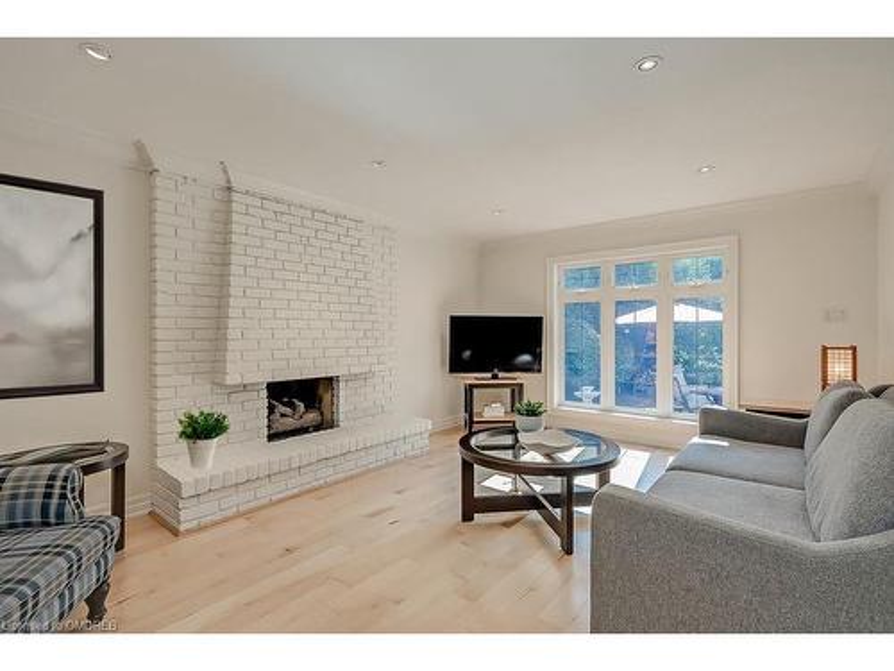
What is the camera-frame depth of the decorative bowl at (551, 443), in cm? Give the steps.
Edge pixels: (521, 445), (576, 438)
True size across the view ≈ 34.3 cm
Apparent size = √((576 - 521)² + (445 - 438)²) = 55 px
Focal length ≈ 440 px
Distance = focal length × true size / apparent size = 440 × 34.3 / 55 = 274.4 cm
